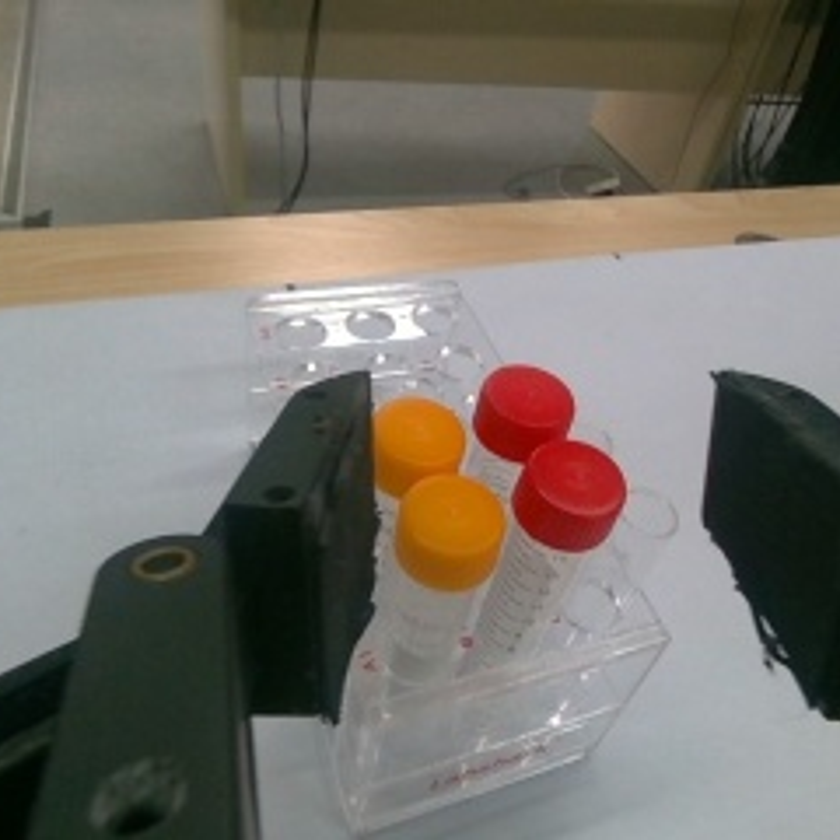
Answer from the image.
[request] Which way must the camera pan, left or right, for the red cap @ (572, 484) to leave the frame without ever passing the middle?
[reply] left
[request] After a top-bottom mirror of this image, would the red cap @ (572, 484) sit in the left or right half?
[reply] right
